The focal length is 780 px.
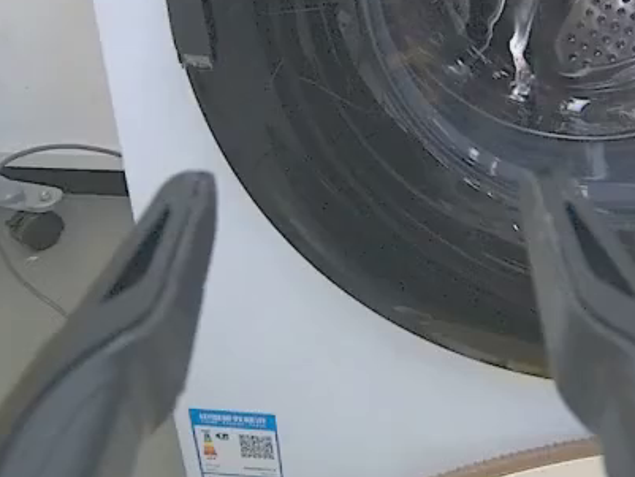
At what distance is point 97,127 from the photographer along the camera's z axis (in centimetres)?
113.7

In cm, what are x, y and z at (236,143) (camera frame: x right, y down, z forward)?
(-4.7, -5.5, 44.9)

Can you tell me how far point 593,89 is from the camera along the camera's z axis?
0.47m

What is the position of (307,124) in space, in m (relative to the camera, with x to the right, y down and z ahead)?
(-0.006, -0.065, 0.443)

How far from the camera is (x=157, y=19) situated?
440 mm

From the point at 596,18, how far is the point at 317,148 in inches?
7.30

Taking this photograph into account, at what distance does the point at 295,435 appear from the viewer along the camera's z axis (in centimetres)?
62.4

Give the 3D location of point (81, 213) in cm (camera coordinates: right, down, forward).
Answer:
(-34.9, -3.9, 118.3)

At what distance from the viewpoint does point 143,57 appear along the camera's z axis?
0.46 m

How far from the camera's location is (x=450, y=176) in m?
0.48

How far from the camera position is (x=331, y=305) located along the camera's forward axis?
54.5 cm

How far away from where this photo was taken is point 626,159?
47.6cm

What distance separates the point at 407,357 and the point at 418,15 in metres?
0.24

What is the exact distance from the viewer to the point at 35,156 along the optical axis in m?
1.19
